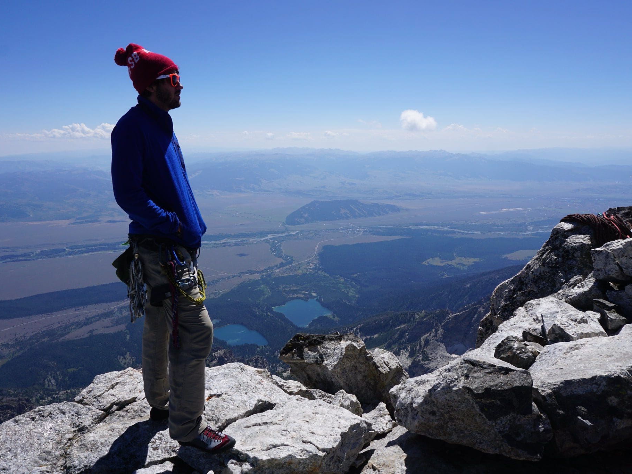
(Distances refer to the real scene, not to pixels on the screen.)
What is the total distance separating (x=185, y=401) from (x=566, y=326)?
577 cm

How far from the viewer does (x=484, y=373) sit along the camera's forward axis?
14.4 feet

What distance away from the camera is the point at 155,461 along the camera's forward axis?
4.27 meters

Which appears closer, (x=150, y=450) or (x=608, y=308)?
(x=150, y=450)

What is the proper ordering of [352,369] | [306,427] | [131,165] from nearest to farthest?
1. [131,165]
2. [306,427]
3. [352,369]

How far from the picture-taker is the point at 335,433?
446 centimetres

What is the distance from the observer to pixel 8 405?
61144mm

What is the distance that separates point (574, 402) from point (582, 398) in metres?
0.10

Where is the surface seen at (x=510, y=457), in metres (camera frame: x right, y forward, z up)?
(2.13, 4.12, -2.43)

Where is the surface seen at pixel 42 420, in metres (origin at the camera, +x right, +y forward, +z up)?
(-3.62, 4.83, -2.43)

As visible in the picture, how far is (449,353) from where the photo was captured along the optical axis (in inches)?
3039

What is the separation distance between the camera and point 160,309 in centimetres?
447

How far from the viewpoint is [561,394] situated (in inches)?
167

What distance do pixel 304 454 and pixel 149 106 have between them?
4266 millimetres

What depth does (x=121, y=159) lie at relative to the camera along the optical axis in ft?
12.6

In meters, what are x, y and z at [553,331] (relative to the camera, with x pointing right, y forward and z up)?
(3.82, 6.04, -1.53)

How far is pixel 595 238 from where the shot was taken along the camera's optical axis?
8.29 m

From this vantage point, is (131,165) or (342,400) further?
(342,400)

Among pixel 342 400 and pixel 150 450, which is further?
pixel 342 400

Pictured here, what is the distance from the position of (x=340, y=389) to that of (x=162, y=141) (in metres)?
6.17

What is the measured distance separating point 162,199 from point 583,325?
6467 millimetres

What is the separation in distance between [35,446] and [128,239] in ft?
9.17

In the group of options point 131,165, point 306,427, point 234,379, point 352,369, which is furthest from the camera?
point 352,369
